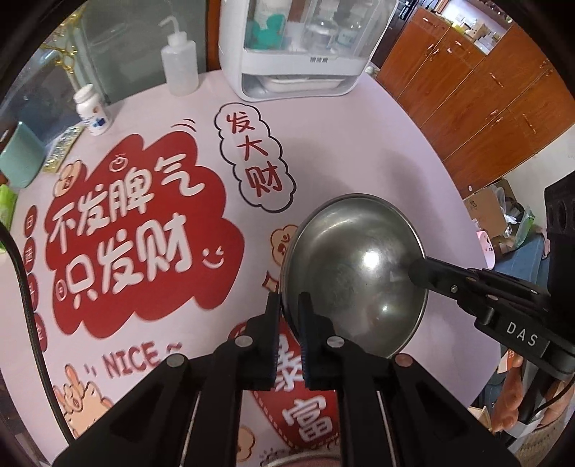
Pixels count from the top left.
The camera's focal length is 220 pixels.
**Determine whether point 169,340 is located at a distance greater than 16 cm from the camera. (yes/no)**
Yes.

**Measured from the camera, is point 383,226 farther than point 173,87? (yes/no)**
No.

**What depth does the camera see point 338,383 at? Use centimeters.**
Approx. 6.5 cm.

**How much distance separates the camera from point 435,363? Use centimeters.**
Approx. 26.3 cm.

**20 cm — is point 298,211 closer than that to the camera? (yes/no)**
No.

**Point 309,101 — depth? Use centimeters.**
Approx. 35.6 cm.

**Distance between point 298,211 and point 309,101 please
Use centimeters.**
Approx. 24.2 cm.

